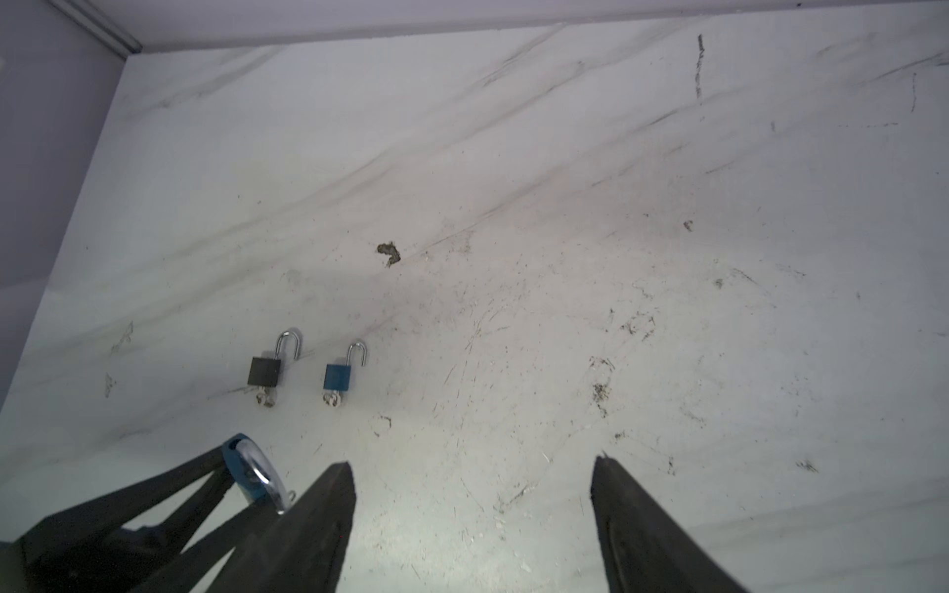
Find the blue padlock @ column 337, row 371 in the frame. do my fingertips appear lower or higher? Lower
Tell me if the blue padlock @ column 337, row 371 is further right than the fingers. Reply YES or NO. NO
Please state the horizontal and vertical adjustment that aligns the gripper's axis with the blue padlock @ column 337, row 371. Left by 0.133 m and down by 0.141 m
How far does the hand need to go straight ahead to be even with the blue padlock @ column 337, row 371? About 0.211 m
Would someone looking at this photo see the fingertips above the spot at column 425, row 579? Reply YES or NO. YES
